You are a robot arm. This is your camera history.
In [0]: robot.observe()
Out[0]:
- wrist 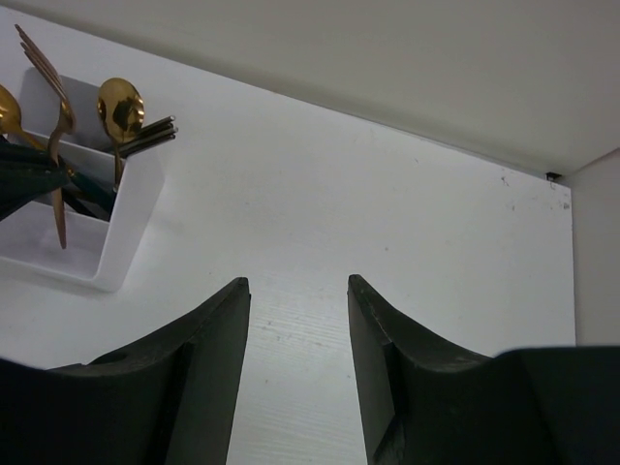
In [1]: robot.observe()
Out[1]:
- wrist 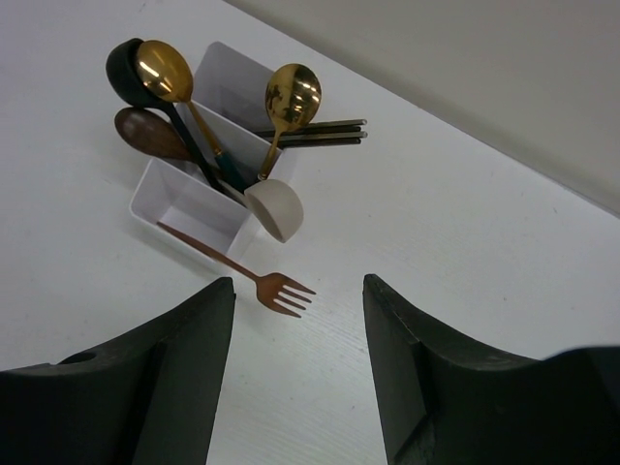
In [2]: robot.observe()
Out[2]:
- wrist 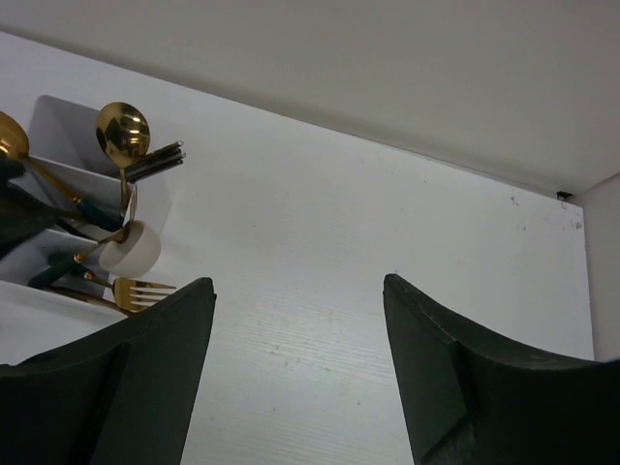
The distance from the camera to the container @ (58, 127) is 33 cm.
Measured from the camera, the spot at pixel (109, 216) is 36 cm away.
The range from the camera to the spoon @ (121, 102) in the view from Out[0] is 28 cm.
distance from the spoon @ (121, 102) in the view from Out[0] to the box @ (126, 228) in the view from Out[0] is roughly 12 cm
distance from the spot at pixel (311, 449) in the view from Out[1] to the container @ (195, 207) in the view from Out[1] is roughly 25 cm
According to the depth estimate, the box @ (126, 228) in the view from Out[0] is 35 cm from the camera.
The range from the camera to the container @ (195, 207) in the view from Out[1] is 38 cm.
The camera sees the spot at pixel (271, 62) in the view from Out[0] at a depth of 47 cm.
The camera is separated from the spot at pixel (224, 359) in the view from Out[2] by 38 cm.
